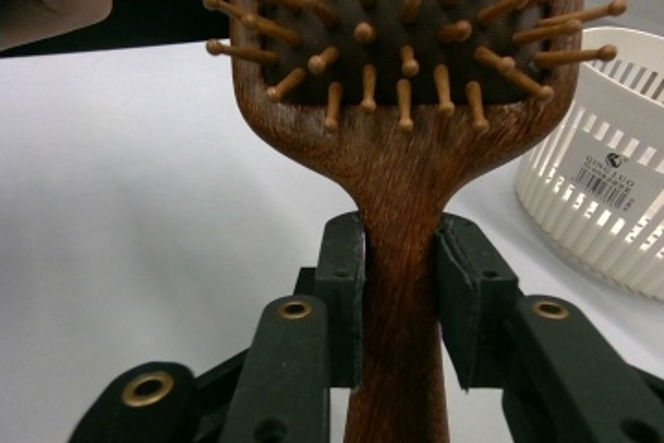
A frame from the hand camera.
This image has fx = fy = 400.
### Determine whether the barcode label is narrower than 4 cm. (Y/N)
Y.

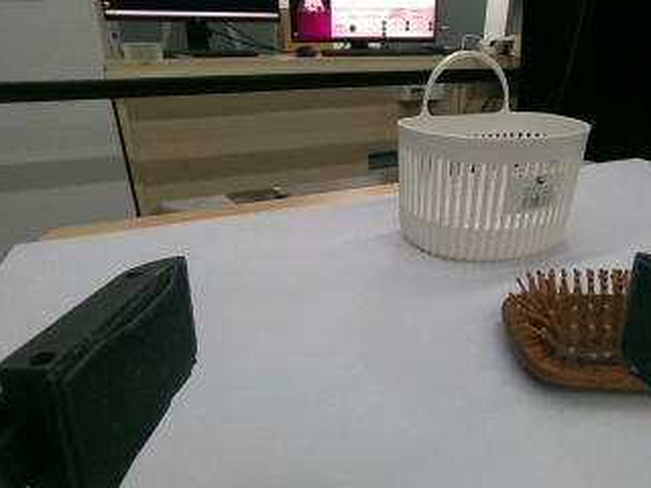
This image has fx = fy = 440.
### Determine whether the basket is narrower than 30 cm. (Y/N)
Y.

